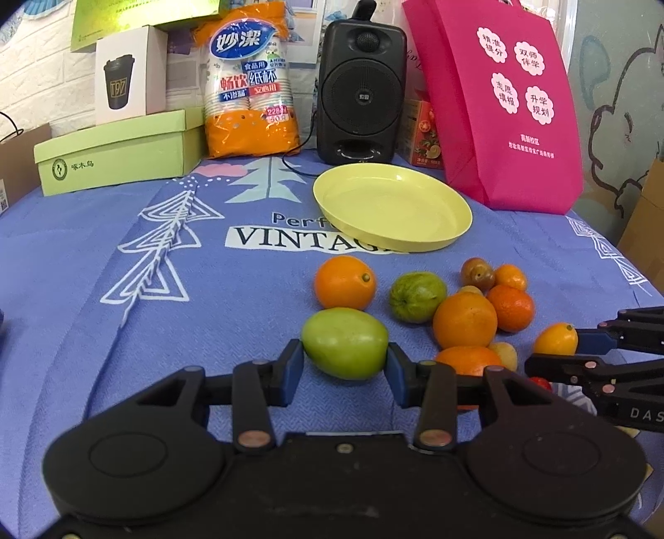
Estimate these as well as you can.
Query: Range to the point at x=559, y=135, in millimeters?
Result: ~445 mm
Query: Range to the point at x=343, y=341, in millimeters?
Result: ~139 mm
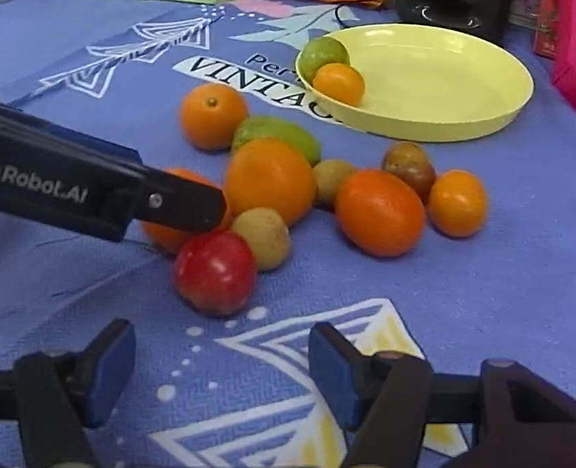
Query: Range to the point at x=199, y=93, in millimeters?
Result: ~313 mm
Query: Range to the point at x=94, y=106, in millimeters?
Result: ~365 mm
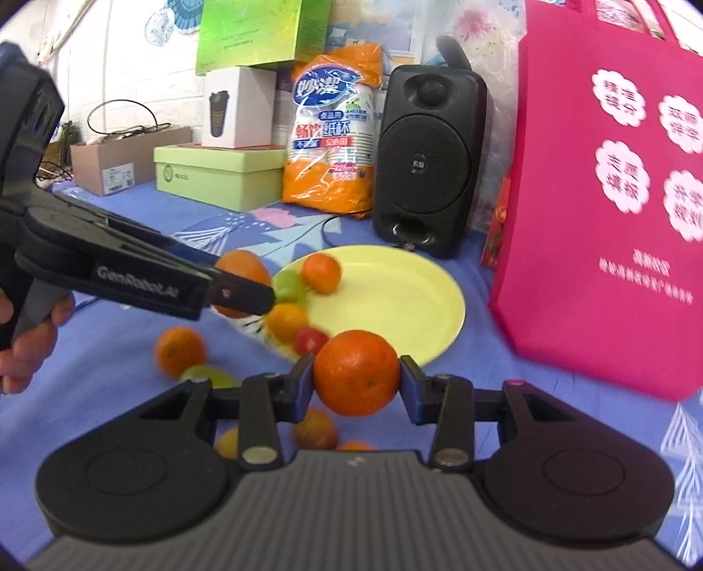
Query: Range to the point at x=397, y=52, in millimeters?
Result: ~489 mm
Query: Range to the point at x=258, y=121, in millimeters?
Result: ~564 mm
